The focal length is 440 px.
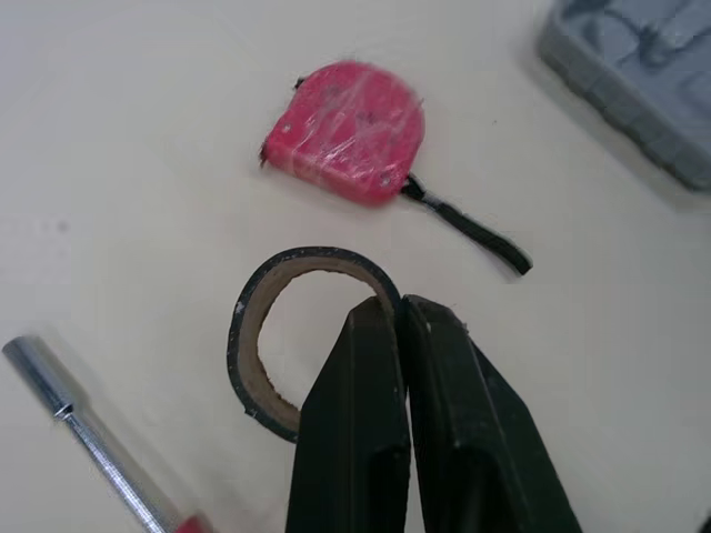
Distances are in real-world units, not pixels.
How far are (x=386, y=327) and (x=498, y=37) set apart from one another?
0.203 m

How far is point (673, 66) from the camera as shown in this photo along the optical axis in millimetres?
218

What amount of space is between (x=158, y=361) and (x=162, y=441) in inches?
1.17

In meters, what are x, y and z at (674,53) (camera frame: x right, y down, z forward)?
(0.162, -0.109, 0.219)

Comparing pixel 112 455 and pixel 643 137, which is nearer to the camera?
pixel 112 455

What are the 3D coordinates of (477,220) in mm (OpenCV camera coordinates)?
(54, -21, 196)

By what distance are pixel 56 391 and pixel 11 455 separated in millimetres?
27

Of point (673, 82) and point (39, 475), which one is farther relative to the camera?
point (673, 82)

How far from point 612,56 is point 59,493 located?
304mm

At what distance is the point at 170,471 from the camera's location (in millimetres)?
159

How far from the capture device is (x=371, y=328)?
0.081m

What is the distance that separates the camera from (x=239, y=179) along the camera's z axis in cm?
19.0

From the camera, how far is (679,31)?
0.219m

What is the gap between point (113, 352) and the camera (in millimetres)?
168

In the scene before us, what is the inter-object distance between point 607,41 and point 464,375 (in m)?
0.222

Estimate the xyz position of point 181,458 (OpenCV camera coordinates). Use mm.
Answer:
(-65, 72, 161)

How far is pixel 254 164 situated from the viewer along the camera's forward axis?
0.631ft

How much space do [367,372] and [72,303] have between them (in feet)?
0.504

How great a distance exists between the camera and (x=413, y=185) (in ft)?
0.624

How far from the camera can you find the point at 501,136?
0.208 m

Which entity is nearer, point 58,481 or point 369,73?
point 58,481
